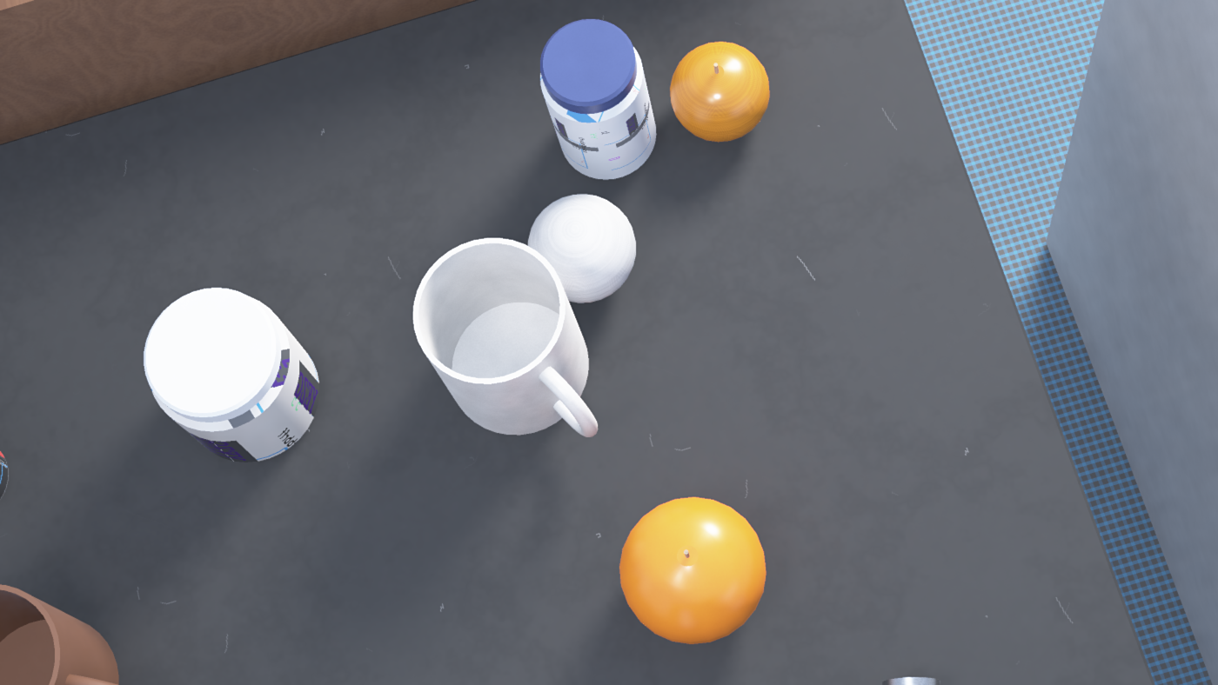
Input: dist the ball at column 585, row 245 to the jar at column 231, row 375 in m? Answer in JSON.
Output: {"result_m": 0.2}
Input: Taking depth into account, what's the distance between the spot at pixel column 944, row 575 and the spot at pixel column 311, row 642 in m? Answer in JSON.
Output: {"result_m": 0.4}
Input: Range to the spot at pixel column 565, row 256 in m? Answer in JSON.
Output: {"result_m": 1.2}
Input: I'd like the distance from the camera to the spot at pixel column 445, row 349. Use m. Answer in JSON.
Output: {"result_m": 1.3}
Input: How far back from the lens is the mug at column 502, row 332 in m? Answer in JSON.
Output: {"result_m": 1.3}
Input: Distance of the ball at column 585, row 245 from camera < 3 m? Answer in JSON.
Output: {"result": true}
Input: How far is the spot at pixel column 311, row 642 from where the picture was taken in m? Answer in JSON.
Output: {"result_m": 1.2}
